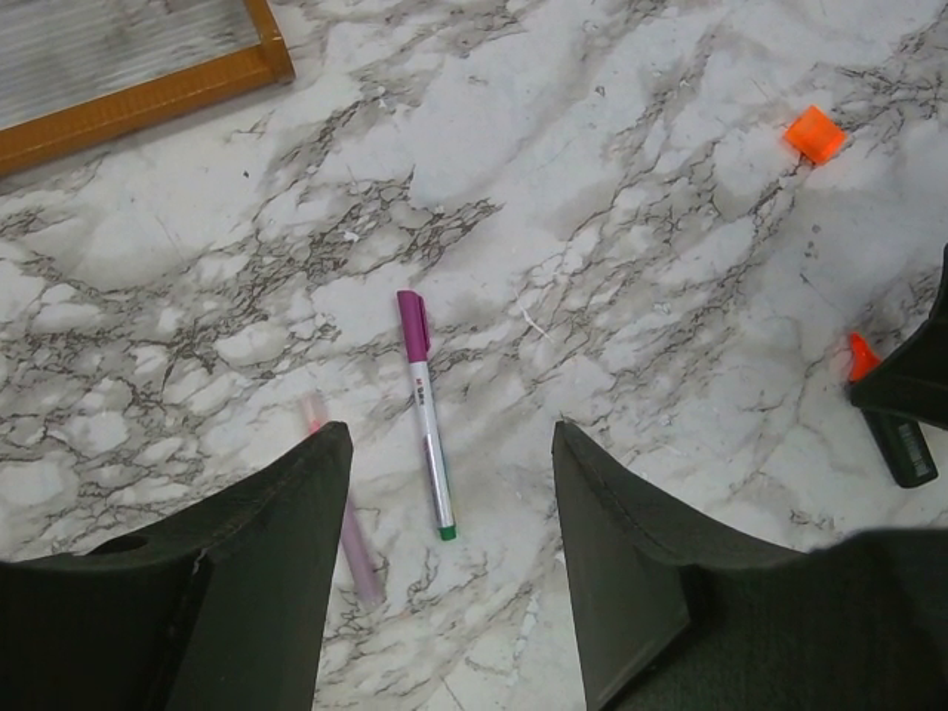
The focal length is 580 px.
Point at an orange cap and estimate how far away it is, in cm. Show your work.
Position in the image: (815, 132)
Endpoints: (795, 119), (834, 155)
Apparent size = √((834 - 795)² + (155 - 119)²) = 53 px
True size ≈ 3.4 cm
Depth = focal length · true size / apparent size = 580 · 3.4 / 53 = 37.2 cm
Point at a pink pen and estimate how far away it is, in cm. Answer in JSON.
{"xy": [353, 535], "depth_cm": 31.5}
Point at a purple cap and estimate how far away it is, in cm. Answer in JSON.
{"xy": [411, 317], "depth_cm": 32.8}
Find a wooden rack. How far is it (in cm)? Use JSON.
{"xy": [132, 105], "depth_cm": 31.3}
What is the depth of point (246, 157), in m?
0.339
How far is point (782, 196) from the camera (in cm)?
37.5
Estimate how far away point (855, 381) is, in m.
0.362
